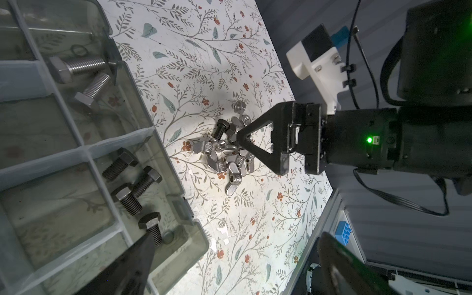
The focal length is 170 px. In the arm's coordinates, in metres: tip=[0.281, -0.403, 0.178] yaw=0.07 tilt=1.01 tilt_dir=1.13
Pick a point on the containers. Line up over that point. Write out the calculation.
Containers: at (84, 84)
Going straight down, the gripper lands at: (156, 229)
Error right in the image ≈ -0.108 m
Error up in the image ≈ 0.151 m
Image right, in the arm's axes = (cos(yaw), sin(yaw)) = (cos(0.07), sin(0.07)) = (0.998, 0.070)
Image up, in the arm's axes = (-sin(yaw), cos(yaw)) = (-0.070, 0.998)
Move = error right * image right + error up * image up = -0.108 * (0.998, 0.070) + 0.151 * (-0.070, 0.998) = (-0.118, 0.143) m
Goal = tip + move = (0.281, -0.403) + (-0.118, 0.143) = (0.163, -0.260) m
Length of the move = sqrt((-0.118)^2 + 0.143^2) = 0.185 m
Lined up to begin with (within 0.02 m)? 0.185 >= 0.02, so no
